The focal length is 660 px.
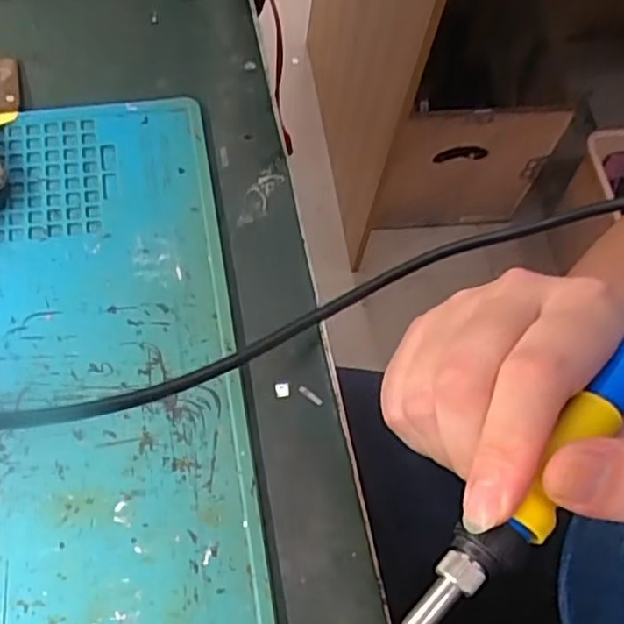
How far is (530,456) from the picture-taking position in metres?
0.193

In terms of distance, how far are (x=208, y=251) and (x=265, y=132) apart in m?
0.069

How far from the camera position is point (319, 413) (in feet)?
0.801

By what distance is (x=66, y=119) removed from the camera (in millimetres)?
302

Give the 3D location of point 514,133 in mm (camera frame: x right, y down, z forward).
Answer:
(299, -258, 1141)

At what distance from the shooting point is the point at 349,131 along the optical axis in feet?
4.140

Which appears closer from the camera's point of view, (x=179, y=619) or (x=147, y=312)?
(x=179, y=619)

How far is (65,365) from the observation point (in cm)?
23.9

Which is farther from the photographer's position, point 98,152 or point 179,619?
point 98,152

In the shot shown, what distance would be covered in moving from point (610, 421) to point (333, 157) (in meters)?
1.168

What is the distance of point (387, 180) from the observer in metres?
1.143

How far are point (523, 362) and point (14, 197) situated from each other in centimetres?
21.1

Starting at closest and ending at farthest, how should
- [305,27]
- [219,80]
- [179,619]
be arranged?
[179,619] < [219,80] < [305,27]

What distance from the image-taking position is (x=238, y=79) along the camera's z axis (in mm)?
327

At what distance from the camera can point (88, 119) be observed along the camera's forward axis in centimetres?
30.3

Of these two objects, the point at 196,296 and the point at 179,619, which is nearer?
the point at 179,619

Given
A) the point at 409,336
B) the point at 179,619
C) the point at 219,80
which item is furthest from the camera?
the point at 219,80

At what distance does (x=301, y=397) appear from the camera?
24.6 centimetres

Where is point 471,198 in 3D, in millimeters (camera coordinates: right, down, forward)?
(264, -181, 1249)

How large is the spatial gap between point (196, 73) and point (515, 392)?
21.4cm

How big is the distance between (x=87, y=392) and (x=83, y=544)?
5.8cm

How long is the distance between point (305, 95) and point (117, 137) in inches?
52.20

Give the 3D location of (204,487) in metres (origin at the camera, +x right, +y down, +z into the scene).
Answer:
(-0.038, 0.062, 0.221)
